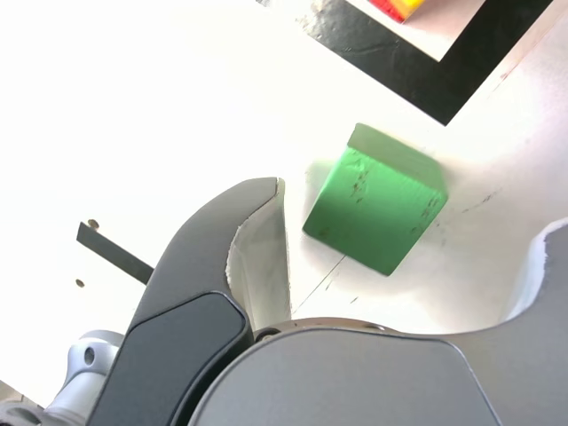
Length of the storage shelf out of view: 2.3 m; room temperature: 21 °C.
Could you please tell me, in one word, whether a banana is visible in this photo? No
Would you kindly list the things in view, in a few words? Green block, grey gripper, black lines, white surface, red-and-yellow object
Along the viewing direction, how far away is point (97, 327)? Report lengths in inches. 11.2 in
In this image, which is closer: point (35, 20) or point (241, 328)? Point (241, 328)
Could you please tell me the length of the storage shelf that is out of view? The storage shelf is 2.3 m long.
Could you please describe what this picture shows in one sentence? A grey robotic gripper is positioned around a green block on a white surface with black markings, with part of a red-and-yellow object at the top edge.
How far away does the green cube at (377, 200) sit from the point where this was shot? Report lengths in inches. 4.8 in
